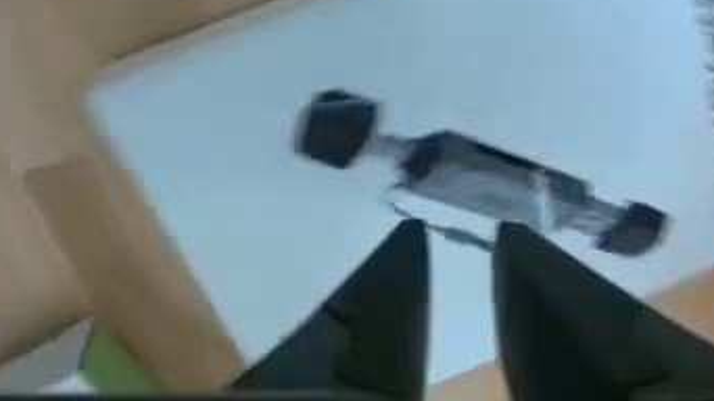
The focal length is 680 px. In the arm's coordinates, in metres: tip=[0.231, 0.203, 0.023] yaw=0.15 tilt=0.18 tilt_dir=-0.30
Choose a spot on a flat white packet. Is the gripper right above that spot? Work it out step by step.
Flat white packet: pixel (516, 82)
Spot straight below the gripper: (441, 183)
Error right in the image: about 0.014 m
Error up in the image: about 0.020 m
Image right, in the arm's axes = (cos(yaw), sin(yaw)) = (cos(0.15), sin(0.15)) = (0.989, 0.149)
Image up, in the arm's axes = (-sin(yaw), cos(yaw)) = (-0.149, 0.989)
Move = error right * image right + error up * image up = 0.014 * (0.989, 0.149) + 0.020 * (-0.149, 0.989) = (0.011, 0.022) m
New position = tip + move = (0.231, 0.203) + (0.011, 0.022) = (0.242, 0.225) m
Distance to move = sqrt(0.011^2 + 0.022^2) = 0.025 m
Lined up (within 0.02 m)? 0.025 >= 0.02, so no
